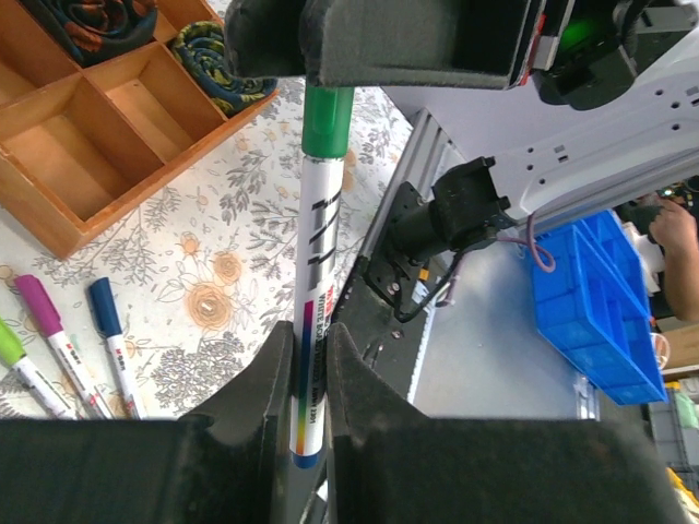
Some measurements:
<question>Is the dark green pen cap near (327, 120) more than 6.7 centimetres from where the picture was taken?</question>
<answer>Yes.</answer>
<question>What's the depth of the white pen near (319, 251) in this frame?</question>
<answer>11.4 centimetres.</answer>
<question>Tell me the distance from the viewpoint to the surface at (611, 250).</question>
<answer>113.3 centimetres.</answer>
